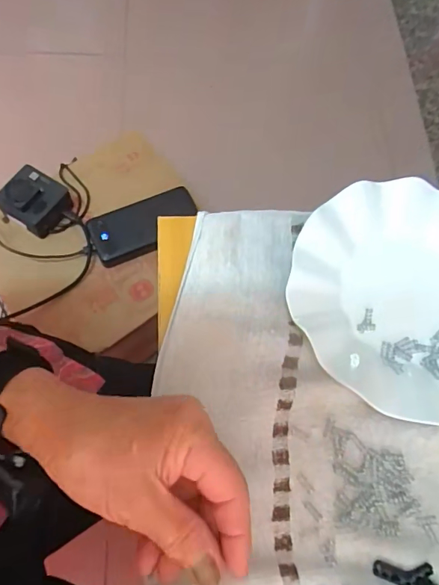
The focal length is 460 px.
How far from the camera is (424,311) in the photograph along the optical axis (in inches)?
14.03

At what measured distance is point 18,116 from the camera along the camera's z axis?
1.481 meters

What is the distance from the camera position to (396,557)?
0.985 ft

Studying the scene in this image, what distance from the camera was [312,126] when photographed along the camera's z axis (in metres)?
1.627

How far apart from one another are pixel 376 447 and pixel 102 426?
0.193 meters

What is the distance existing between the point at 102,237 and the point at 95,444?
0.437m

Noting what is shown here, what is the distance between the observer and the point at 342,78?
144.4 centimetres

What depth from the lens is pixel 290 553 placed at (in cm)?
29.7

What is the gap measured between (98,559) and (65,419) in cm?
29.6

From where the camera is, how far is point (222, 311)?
340 mm

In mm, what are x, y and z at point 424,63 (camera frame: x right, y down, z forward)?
(518, -583, 1154)

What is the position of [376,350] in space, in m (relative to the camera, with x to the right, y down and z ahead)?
(0.114, 0.042, 0.341)

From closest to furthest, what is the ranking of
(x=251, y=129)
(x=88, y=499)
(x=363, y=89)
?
(x=88, y=499), (x=363, y=89), (x=251, y=129)

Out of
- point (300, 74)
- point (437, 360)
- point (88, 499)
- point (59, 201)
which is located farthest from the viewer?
point (300, 74)

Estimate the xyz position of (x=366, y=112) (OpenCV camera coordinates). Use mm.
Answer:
(477, -586, 1477)

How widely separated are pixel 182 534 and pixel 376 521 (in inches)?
5.45

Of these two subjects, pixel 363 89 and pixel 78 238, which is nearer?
pixel 78 238

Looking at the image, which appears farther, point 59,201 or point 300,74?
point 300,74

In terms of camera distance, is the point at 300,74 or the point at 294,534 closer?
the point at 294,534

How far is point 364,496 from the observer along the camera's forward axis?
0.310 meters

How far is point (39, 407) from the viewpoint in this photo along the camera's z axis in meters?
0.240

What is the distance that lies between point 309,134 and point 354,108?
207 millimetres

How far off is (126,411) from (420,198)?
11.24 inches
